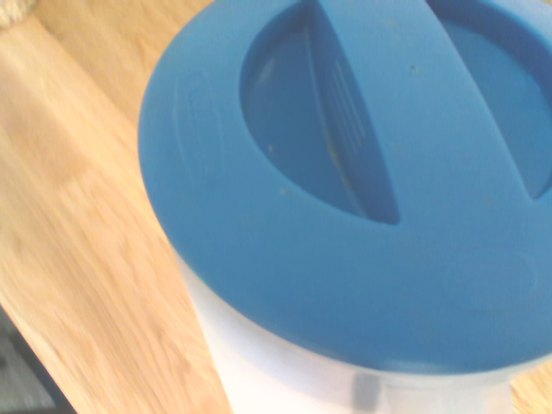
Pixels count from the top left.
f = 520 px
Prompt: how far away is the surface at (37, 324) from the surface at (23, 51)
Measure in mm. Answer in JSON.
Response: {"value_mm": 288}

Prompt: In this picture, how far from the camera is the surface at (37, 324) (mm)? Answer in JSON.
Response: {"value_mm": 485}

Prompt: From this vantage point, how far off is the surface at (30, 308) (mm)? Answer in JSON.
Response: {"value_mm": 489}

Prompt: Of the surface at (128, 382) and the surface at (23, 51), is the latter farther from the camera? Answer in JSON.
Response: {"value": true}

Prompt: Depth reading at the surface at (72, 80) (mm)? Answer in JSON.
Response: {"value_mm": 551}

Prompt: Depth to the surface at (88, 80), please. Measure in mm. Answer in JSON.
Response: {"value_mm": 550}

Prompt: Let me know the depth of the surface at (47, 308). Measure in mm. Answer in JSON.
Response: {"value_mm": 488}

